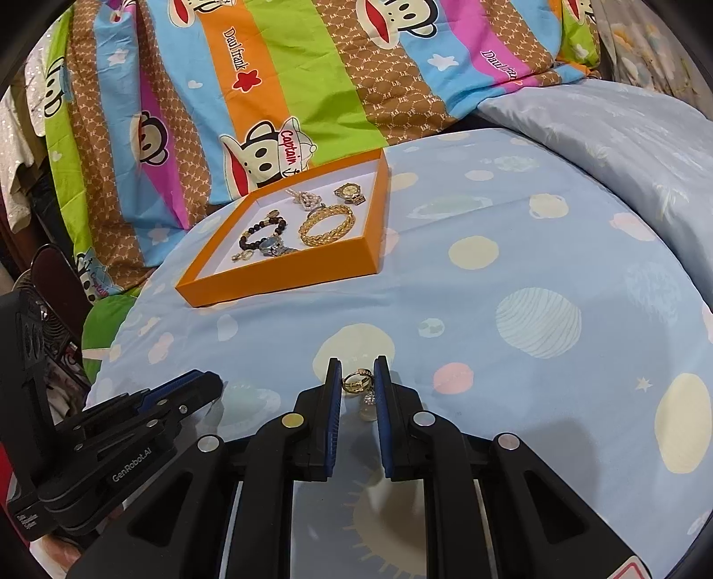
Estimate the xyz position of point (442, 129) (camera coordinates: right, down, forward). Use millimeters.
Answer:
(152, -307, 415)

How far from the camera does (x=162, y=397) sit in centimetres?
12.5

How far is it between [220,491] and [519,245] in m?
0.202

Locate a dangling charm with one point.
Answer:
[369, 401]

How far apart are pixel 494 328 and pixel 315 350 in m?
0.104

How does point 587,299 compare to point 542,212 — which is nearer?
point 587,299

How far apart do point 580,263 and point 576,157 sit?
0.168m

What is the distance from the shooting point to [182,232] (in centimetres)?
62.3

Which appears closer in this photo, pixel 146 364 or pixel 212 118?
pixel 146 364

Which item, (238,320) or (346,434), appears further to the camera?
(238,320)

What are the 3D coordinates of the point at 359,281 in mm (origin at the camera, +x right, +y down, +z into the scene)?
(1, -12, 192)

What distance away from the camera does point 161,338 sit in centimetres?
24.8

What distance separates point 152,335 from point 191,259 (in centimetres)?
14.6

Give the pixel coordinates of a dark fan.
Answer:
[56, 327]

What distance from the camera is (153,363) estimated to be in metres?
0.222

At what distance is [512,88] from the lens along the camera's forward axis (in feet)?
1.176

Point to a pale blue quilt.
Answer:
(602,134)

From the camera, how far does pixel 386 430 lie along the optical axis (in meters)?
0.076

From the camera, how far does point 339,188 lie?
31.4 cm

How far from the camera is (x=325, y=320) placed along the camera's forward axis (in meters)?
0.177
